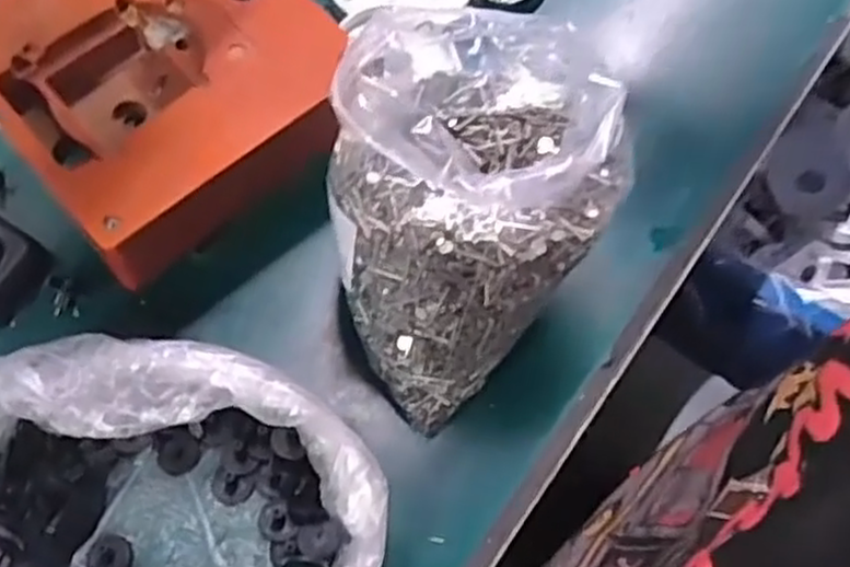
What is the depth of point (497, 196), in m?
0.32
